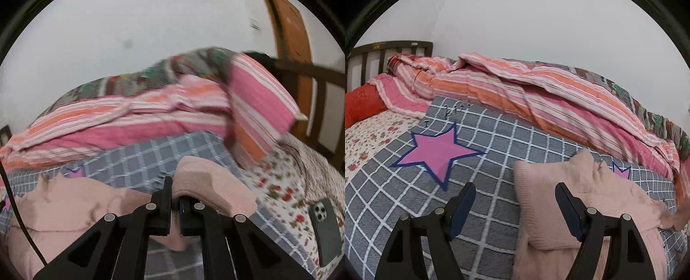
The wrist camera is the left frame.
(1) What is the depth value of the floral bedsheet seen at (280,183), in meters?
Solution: 0.221 m.
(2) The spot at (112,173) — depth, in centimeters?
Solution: 29.4 cm.
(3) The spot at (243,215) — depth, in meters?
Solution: 0.064 m.
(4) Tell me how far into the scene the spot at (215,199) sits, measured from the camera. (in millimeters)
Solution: 88 mm.
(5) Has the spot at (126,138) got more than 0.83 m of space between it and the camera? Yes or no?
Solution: No.
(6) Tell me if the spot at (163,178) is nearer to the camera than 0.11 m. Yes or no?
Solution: No.
